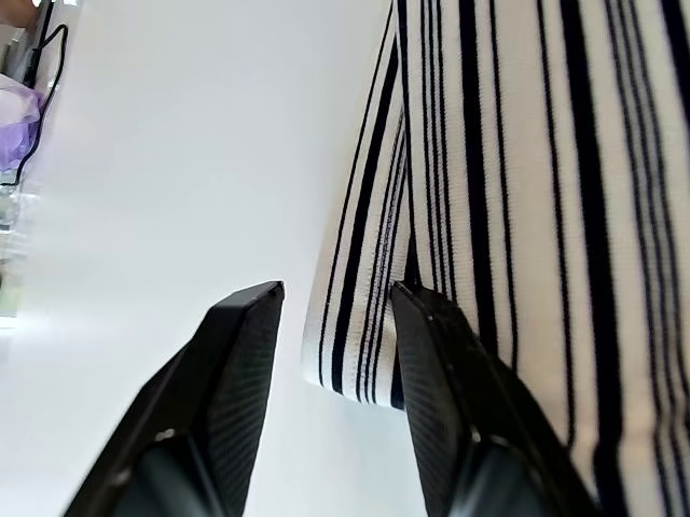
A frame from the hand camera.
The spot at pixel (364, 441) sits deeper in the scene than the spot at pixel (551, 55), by 2.4 cm.
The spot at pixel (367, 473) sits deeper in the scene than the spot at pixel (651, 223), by 3.3 cm.
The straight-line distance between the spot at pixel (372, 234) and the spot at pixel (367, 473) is 7.4 cm.
